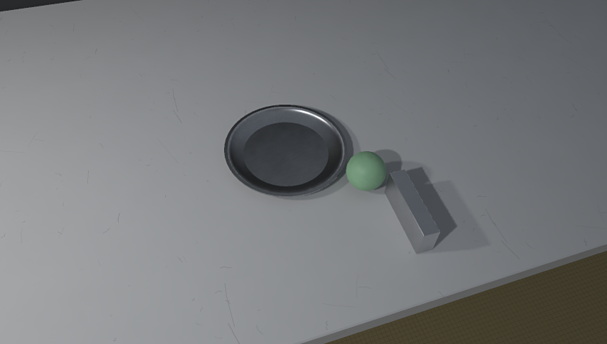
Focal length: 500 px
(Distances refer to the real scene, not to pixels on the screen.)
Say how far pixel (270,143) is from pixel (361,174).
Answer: 16.4 cm
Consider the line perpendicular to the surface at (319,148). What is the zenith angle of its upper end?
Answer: 0°
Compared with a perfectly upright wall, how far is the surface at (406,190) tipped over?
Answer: 90°
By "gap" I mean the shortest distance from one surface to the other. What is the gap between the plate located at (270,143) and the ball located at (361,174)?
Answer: 0.9 cm
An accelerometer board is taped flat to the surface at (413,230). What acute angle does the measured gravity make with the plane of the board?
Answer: 0°
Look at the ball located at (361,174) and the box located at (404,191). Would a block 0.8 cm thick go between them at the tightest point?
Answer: No
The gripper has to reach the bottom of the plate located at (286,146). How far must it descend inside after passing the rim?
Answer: 1.3 cm
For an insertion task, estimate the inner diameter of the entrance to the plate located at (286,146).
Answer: 17.6 cm
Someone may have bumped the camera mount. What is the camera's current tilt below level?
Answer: 51°
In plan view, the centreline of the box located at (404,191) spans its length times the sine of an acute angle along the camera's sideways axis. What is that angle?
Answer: 20°
